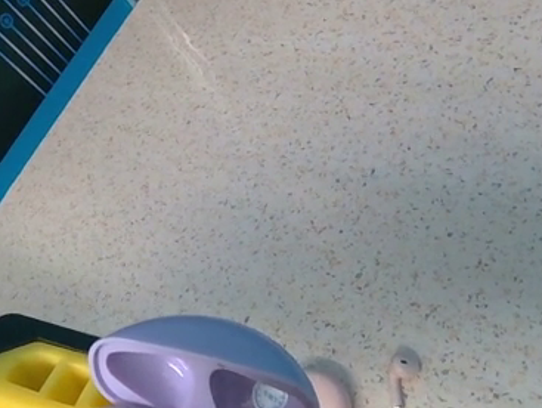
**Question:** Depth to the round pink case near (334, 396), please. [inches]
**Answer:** 13.1

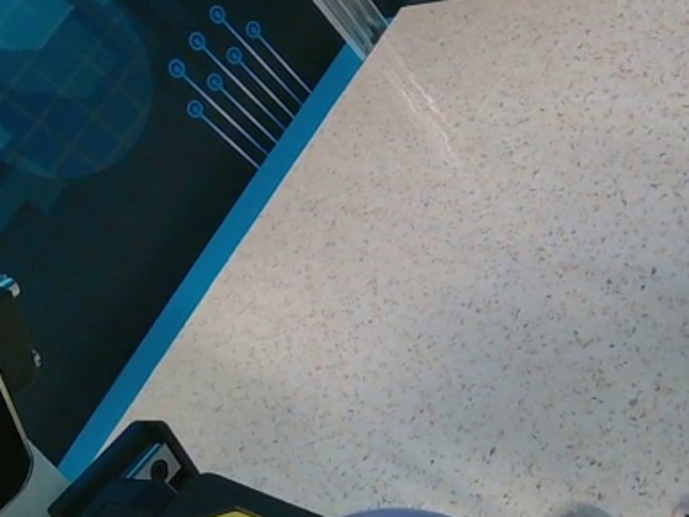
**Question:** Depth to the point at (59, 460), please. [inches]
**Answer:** 28.6

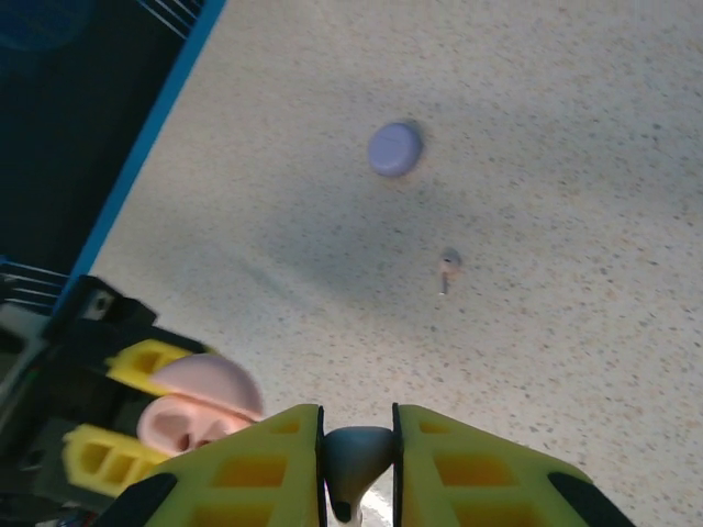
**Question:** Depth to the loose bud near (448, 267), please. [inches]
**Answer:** 13.1

